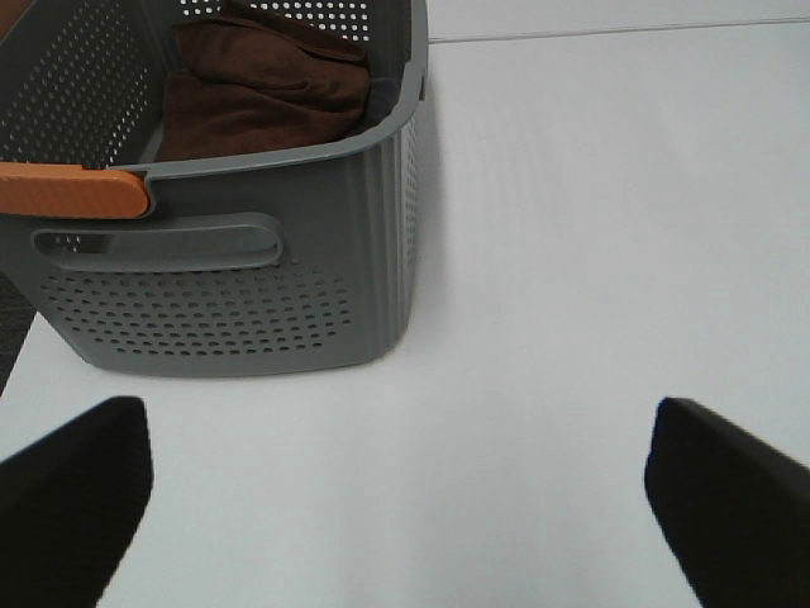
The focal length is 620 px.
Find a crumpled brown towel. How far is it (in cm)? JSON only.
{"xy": [265, 82], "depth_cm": 49.5}
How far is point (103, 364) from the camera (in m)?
0.383
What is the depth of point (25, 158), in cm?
37.0
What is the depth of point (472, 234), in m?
0.452
